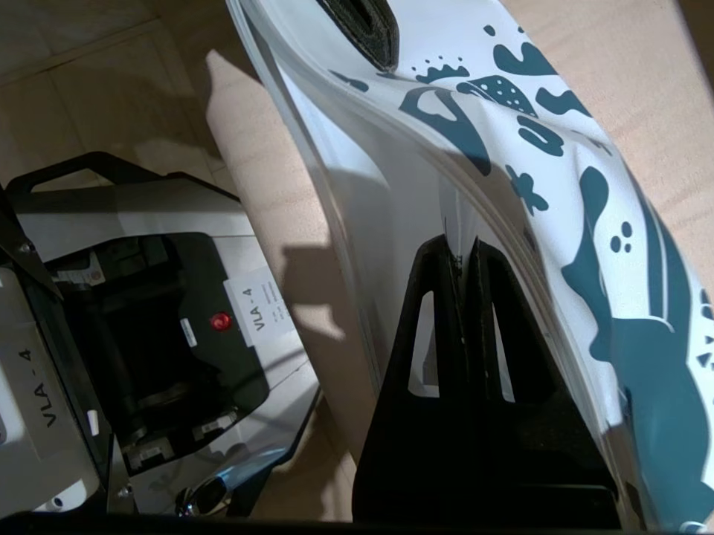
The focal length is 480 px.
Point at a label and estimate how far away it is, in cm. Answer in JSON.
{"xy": [258, 305], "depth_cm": 69.3}
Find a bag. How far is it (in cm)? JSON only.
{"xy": [457, 147], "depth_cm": 11.4}
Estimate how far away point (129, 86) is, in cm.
92.7
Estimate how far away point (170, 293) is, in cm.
70.0
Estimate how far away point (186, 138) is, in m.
0.94
